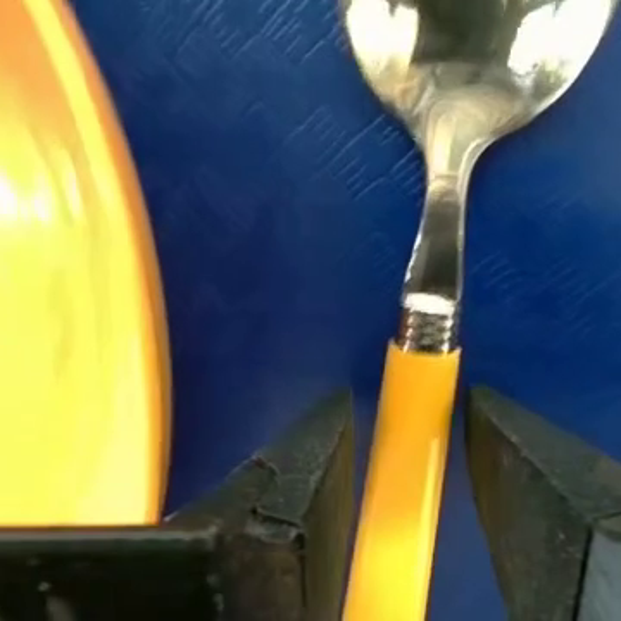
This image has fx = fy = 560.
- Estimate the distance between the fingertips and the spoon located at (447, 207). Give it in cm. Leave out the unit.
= 3.9
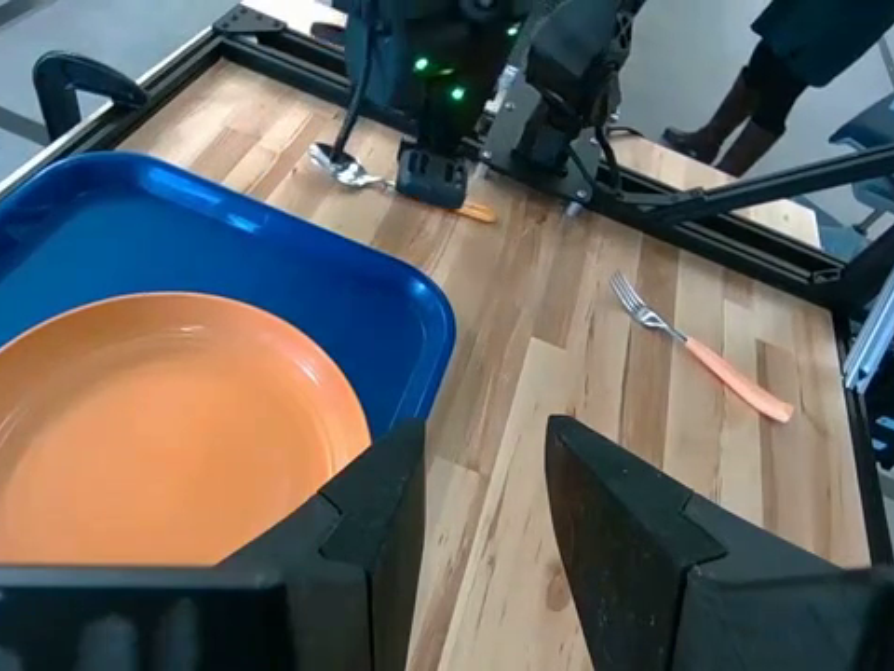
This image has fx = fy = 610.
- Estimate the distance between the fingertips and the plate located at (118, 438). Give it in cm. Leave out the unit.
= 35.3
